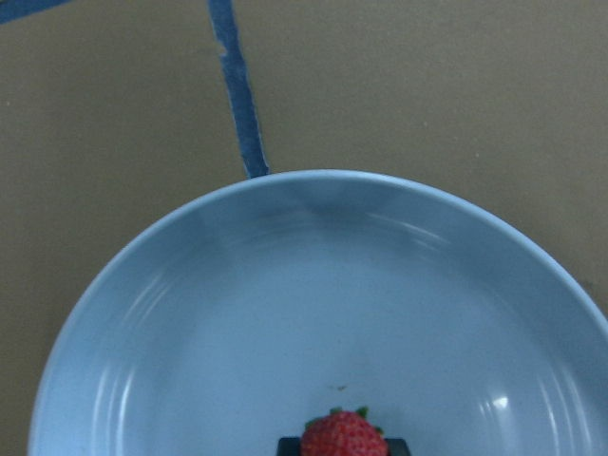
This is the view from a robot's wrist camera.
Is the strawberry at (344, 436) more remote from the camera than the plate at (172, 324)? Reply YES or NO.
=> NO.
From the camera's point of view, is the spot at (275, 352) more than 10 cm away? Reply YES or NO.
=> YES.
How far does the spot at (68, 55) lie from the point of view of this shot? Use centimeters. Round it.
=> Its depth is about 18 cm.
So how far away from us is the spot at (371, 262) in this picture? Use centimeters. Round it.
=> About 16 cm.
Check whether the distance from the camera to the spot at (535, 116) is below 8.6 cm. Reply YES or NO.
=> NO.
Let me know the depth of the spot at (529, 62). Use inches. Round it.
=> It's about 6 in away.
